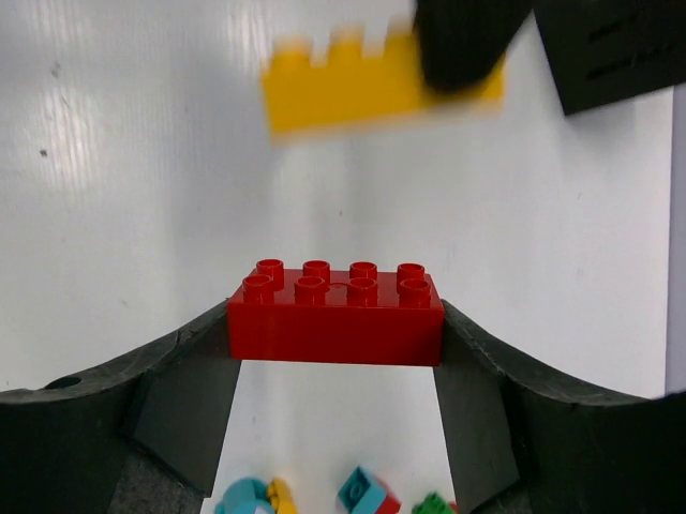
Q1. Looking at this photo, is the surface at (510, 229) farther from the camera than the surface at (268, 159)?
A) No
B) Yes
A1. B) Yes

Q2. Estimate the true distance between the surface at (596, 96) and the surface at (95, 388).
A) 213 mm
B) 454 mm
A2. B) 454 mm

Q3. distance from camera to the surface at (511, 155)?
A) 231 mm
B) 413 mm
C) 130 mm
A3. B) 413 mm

